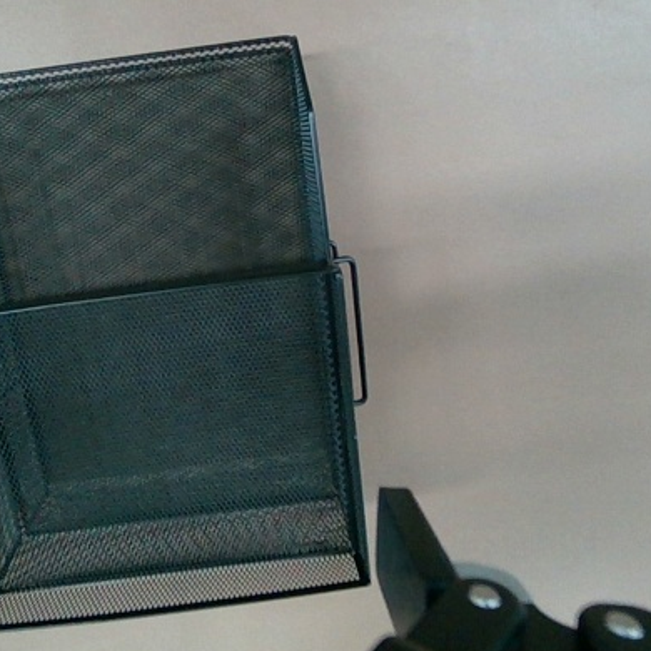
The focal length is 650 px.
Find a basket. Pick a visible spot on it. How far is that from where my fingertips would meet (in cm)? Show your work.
Where the fingertips would meet: at (193, 503), depth ~ 16.4 cm
Basket: at (126, 341), depth ~ 51.2 cm
Forward = object depth - fingertip depth = 51.2 - 16.4 = 34.8 cm
Right of the fingertips ~ -7.6 cm
Down from the fingertips ~ -0.2 cm
Straight-line distance = sqrt(forward**2 + right**2 + down**2) = sqrt(34.8**2 + (-7.6)**2 + (-0.2)**2) = 35.6 cm
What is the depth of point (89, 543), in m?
0.456
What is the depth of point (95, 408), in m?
0.523
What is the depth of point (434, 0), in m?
0.467
